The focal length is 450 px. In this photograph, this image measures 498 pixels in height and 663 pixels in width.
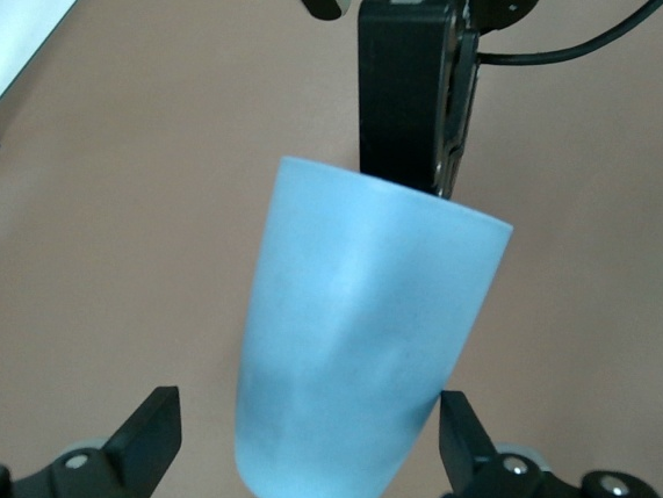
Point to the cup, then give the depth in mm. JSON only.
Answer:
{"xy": [364, 334], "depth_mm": 125}

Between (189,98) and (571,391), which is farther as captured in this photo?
(189,98)

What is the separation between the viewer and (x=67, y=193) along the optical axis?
1.809 feet

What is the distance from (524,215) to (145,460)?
52.5cm

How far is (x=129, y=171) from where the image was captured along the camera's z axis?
0.556 meters

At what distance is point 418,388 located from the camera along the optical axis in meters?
0.135

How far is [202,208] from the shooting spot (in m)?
0.550

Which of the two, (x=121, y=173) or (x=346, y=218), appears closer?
(x=346, y=218)

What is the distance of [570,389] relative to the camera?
20.65 inches

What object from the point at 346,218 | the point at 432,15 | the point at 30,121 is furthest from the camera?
the point at 30,121

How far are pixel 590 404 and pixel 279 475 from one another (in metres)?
0.513

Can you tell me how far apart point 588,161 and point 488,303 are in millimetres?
224

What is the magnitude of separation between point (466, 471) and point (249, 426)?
0.067 metres

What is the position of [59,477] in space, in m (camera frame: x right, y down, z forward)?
(-0.060, 0.051, 0.100)

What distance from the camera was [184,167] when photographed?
557mm

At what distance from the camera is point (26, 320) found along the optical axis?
0.531 m

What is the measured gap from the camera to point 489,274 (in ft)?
0.445

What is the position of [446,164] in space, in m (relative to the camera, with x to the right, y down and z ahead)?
(0.049, -0.036, 0.190)
